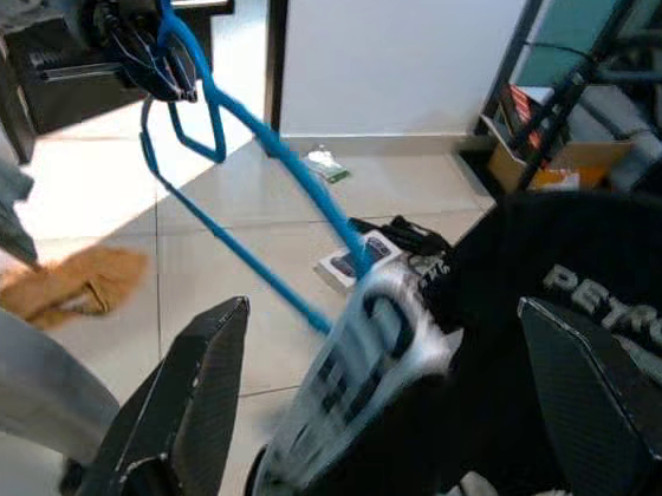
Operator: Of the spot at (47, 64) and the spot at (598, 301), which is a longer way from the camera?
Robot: spot at (598, 301)
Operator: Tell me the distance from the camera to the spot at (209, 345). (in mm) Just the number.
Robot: 87
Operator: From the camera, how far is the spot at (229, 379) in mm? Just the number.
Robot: 97
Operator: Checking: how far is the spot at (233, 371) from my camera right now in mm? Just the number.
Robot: 100
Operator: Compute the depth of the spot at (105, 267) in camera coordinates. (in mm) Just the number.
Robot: 1216
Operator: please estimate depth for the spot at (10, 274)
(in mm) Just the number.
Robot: 1177
